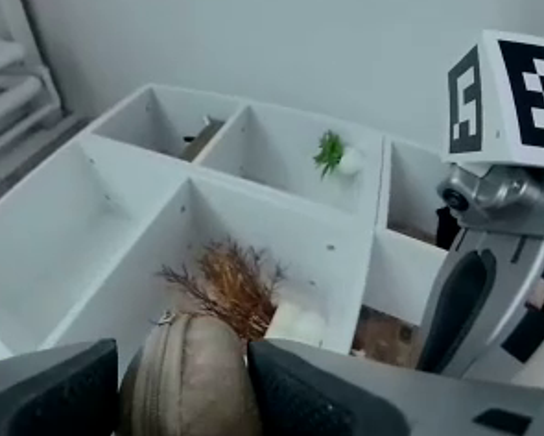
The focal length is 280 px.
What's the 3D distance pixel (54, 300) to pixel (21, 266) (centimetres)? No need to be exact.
11 cm.
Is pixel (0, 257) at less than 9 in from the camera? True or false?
False.
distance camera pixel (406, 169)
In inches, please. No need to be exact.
26 in.
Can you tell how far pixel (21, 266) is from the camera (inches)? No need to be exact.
18 in.
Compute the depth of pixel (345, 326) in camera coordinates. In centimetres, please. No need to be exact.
35 cm.
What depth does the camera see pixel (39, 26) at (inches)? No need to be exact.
32 in.
